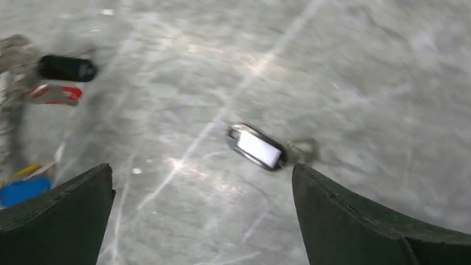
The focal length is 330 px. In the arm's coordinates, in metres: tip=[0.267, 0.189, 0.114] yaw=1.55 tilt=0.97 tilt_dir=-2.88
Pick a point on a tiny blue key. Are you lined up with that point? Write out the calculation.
Tiny blue key: at (20, 191)
Where the gripper would land if it went straight down: (256, 160)
Error right in the image ≈ -0.200 m
Error up in the image ≈ -0.028 m
Image right, in the arm's axes = (cos(yaw), sin(yaw)) = (cos(1.55), sin(1.55)) = (0.021, 1.000)
Image up, in the arm's axes = (-sin(yaw), cos(yaw)) = (-1.000, 0.021)
Move = error right × image right + error up × image up = -0.200 × (0.021, 1.000) + (-0.028) × (-1.000, 0.021) = (0.024, -0.201) m
Target = tip + move = (0.267, 0.189) + (0.024, -0.201) = (0.291, -0.012) m
Length of the move = √(0.024² + (-0.201)²) = 0.202 m
Lined up (within 0.02 m)? 0.202 ≥ 0.02, so no
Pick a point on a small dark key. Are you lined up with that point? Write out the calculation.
Small dark key: at (53, 67)
Where the gripper would land if it went straight down: (256, 160)
Error right in the image ≈ -0.155 m
Error up in the image ≈ 0.075 m
Image right, in the arm's axes = (cos(yaw), sin(yaw)) = (cos(1.55), sin(1.55)) = (0.021, 1.000)
Image up, in the arm's axes = (-sin(yaw), cos(yaw)) = (-1.000, 0.021)
Move = error right × image right + error up × image up = -0.155 × (0.021, 1.000) + 0.075 × (-1.000, 0.021) = (-0.078, -0.153) m
Target = tip + move = (0.267, 0.189) + (-0.078, -0.153) = (0.189, 0.036) m
Length of the move = √((-0.078)² + (-0.153)²) = 0.172 m
Lined up (within 0.02 m)? 0.172 ≥ 0.02, so no
